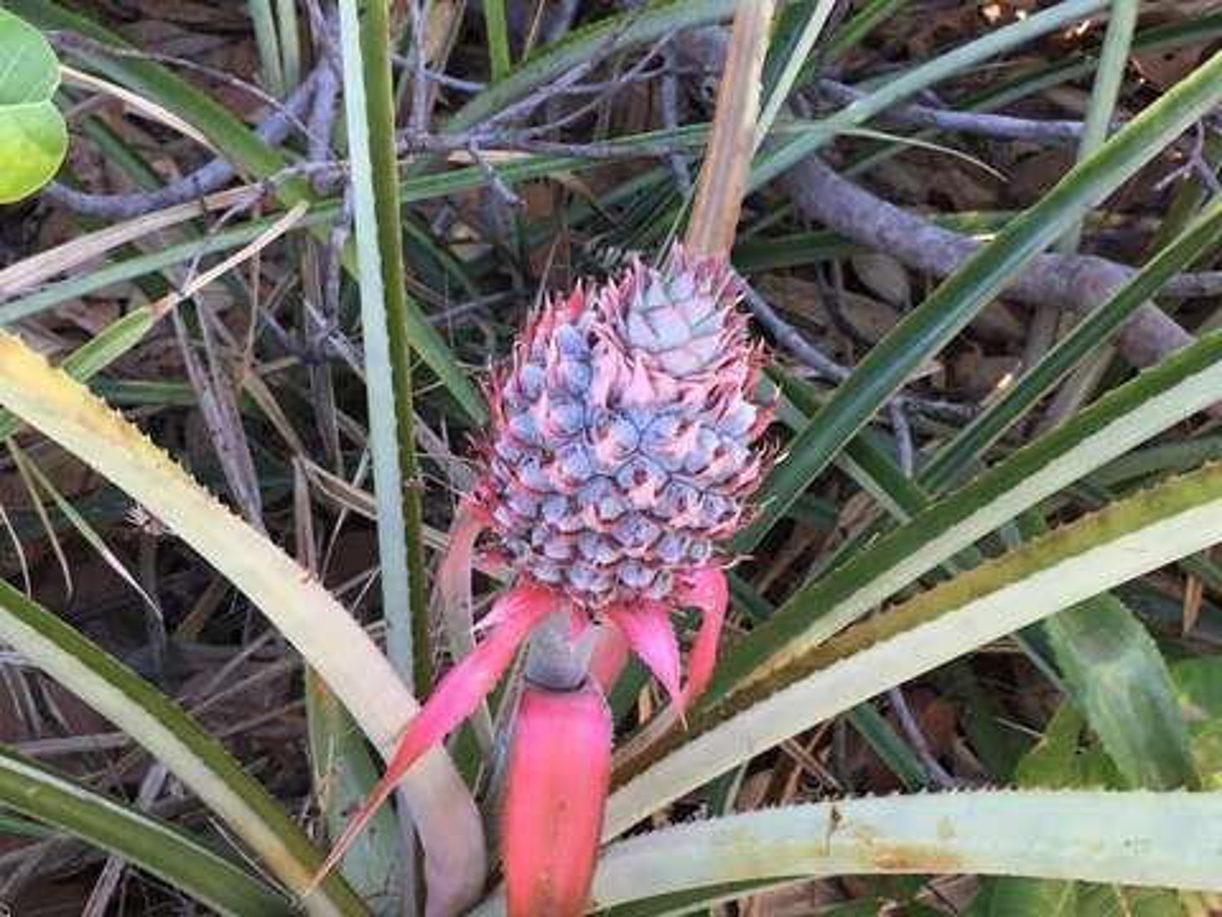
**Do you know how wide the fruit stem near (556, 653) is (metres)? Answer in JSON.**
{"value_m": 0.02}

**So how far away from us is the fruit stem near (556, 653) in this picture (metres)? Answer in JSON.**
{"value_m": 0.73}

**Distance of the red-pink leaf near (454, 701) from the lens (metres)? Answer in JSON.**
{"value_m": 0.67}

**How far do you reckon the fruit stem near (556, 653) is from the red-pink leaf near (454, 701) (metres)? Answer in JSON.**
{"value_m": 0.07}

